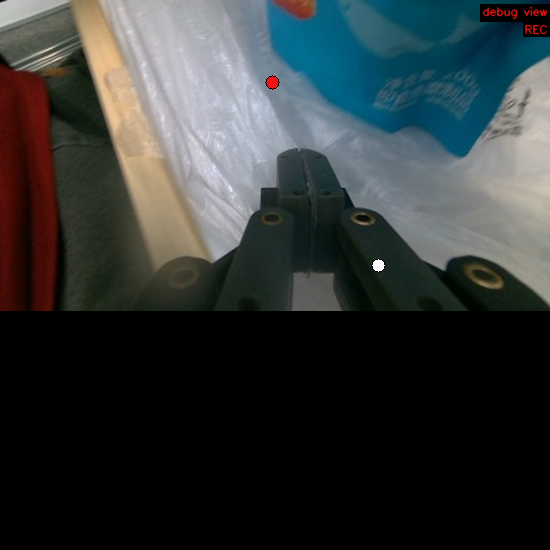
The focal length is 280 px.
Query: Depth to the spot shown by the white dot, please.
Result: roughly 54 millimeters
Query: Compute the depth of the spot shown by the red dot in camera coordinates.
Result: roughly 126 millimeters
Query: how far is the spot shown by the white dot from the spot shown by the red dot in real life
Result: roughly 92 millimeters
